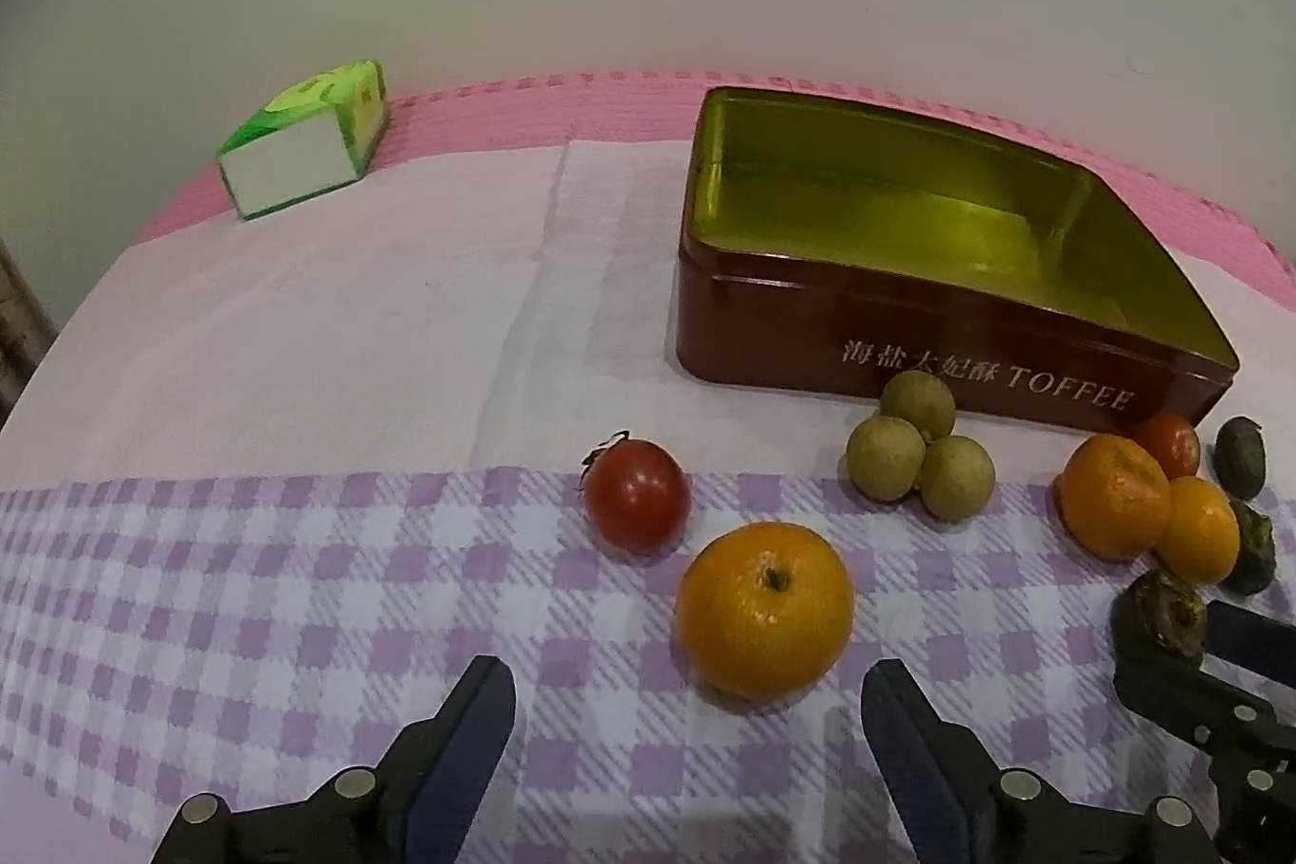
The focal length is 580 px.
- A card covers exactly one half of the image, right or left. Which half must it be if the part of the empty dark red TOFFEE tin at <950, 362> is hidden?
A. left B. right
- B.
- Suppose a camera move to centre the empty dark red TOFFEE tin at <950, 362> is too small. Which side of centre will the empty dark red TOFFEE tin at <950, 362> still be on, right or left?
A. right B. left
- A.
